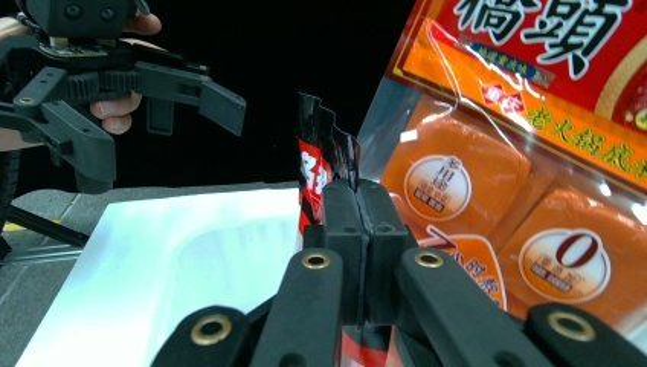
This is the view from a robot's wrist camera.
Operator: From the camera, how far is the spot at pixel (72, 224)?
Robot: Around 134 cm.
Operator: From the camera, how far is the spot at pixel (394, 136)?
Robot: Around 19 cm.
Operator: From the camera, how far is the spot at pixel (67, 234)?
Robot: Around 121 cm.
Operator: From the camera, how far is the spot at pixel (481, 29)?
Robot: Around 16 cm.
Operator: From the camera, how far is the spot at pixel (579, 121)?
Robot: Around 15 cm.
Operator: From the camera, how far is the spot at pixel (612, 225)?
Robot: Around 15 cm.
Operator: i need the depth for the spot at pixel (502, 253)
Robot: Around 17 cm.
